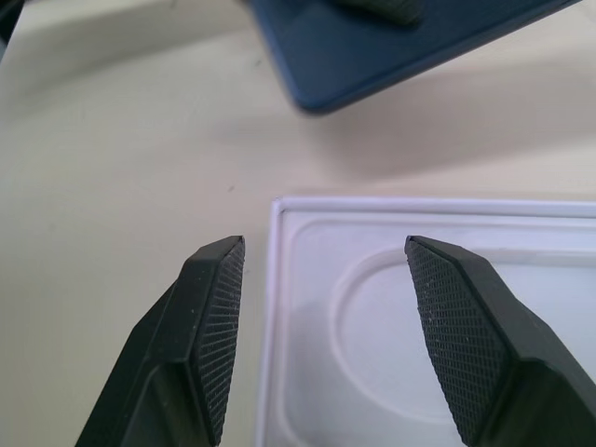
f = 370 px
Query: I'd like the distance from the camera to the point at (548, 237). Round it.
Result: 15 centimetres from the camera.
Query: What's the range from the camera to the point at (477, 431)? Round it.
Result: The point at (477, 431) sits about 6 centimetres away.
Query: Tell me which of the point at (488, 388) and the point at (383, 372) sits nearer to the lens.
Result: Closer: the point at (488, 388)
Query: What is the true 3D distance from the point at (488, 388) to the point at (383, 372)? Round it.
Result: Approximately 7 centimetres.
Query: Camera-to-point at (538, 330) range? Round it.
Result: It's roughly 6 centimetres from the lens.
Query: If I'm looking through this camera, how far away is the point at (240, 276)? Round it.
Result: About 10 centimetres from the camera.
